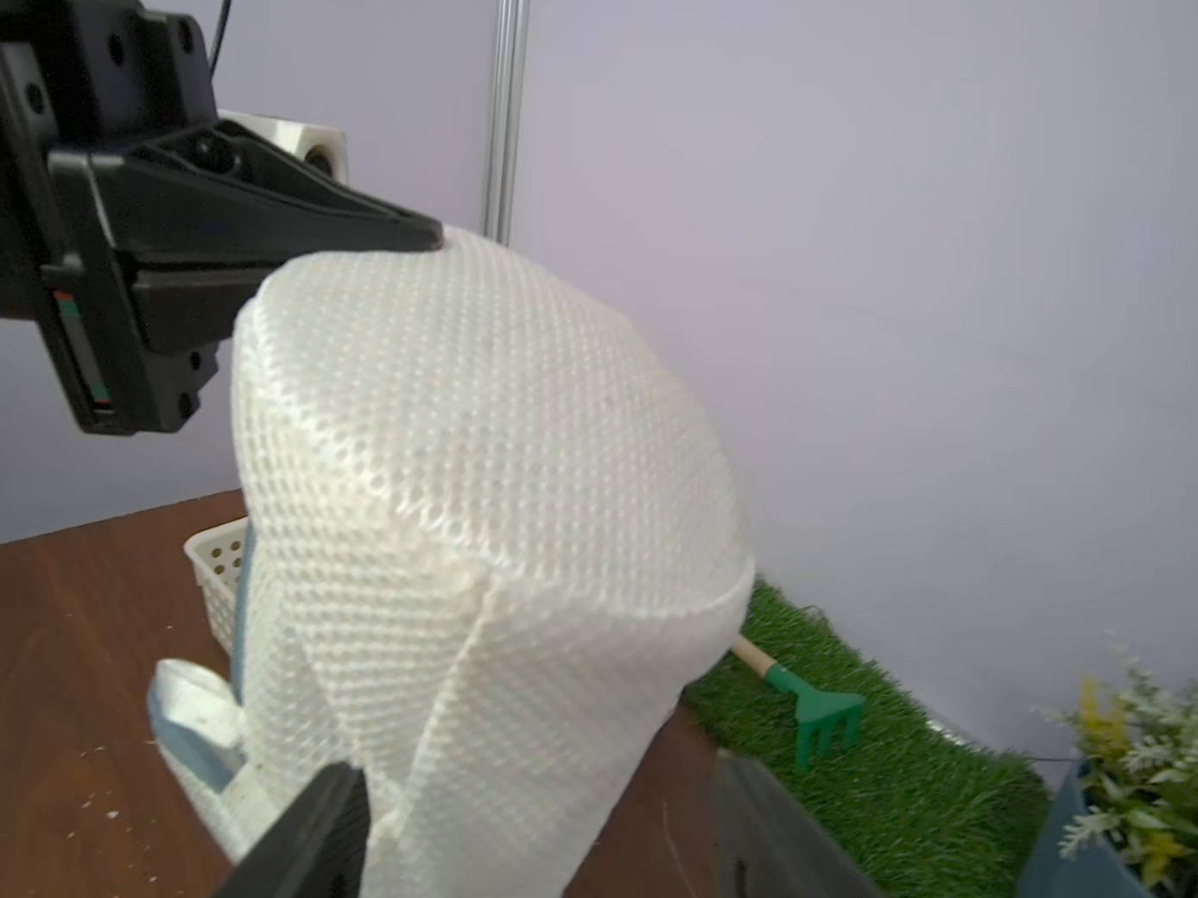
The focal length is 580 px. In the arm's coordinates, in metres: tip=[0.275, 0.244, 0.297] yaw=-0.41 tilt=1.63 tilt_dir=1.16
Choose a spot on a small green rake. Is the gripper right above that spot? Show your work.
Small green rake: at (819, 716)
Spot straight below the gripper: below the image
Gap right in the image ≈ 0.244 m
Gap up in the image ≈ 0.265 m
Image right, in the arm's axes = (cos(yaw), sin(yaw)) = (cos(-0.41), sin(-0.41)) = (0.917, -0.399)
Image up, in the arm's axes = (-sin(yaw), cos(yaw)) = (0.399, 0.917)
Move = gap right · image right + gap up · image up = 0.244 · (0.917, -0.399) + 0.265 · (0.399, 0.917) = (0.329, 0.146) m
Goal = tip + move = (0.275, 0.244) + (0.329, 0.146) = (0.604, 0.390) m
Distance to move = √(0.329² + 0.146²) = 0.360 m
Lined up (within 0.02 m)? 0.360 ≥ 0.02, so no
